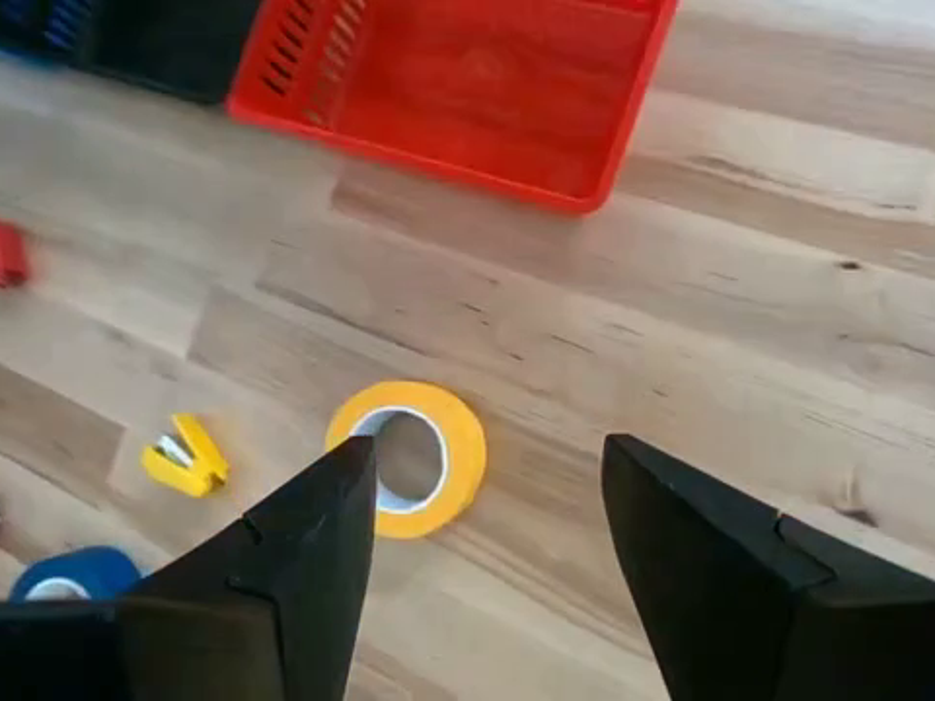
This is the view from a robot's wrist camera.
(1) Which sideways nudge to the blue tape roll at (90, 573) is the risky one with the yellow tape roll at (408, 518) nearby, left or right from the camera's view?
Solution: right
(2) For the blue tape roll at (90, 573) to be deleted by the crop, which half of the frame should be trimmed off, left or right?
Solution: left
